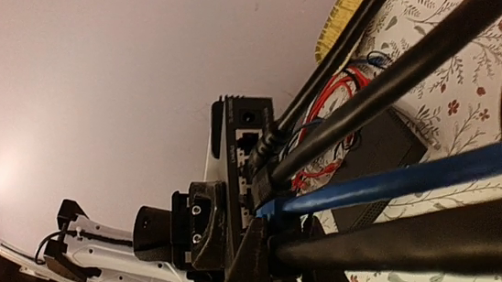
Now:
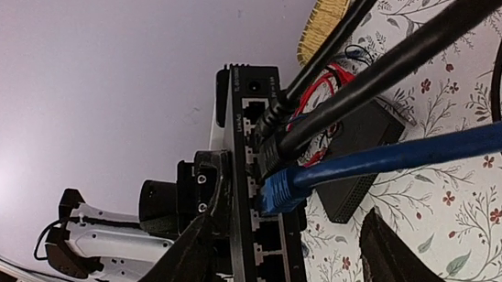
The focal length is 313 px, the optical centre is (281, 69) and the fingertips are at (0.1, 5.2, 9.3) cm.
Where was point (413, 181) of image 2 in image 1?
[431, 209]
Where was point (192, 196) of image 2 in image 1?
[187, 227]
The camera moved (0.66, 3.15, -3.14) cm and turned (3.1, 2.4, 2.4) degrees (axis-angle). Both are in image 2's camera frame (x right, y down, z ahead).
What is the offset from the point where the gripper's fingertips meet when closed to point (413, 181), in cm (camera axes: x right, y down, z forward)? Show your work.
In image 1: (431, 209)
Lens distortion: too large to triangulate
Depth ~ 30.7 cm
Right of the camera ~ 14.4 cm
Down from the camera ~ 12.3 cm
From the fingertips = (right, down, depth) - fingertips = (14.4, 12.3, 30.7) - (0.1, 5.2, 9.3) = (14.3, 7.1, 21.4) cm
Would closing now pinch that exact spot? no
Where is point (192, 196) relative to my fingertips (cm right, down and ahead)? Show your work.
In image 1: (187, 227)
Lens distortion: too large to triangulate
Depth ~ 22.2 cm
Right of the camera ~ -6.9 cm
Down from the camera ~ 9.8 cm
From the fingertips = (right, down, depth) - fingertips = (-6.9, 9.8, 22.2) - (0.1, 5.2, 9.3) = (-7.0, 4.6, 12.9) cm
Would closing now pinch that exact spot? no
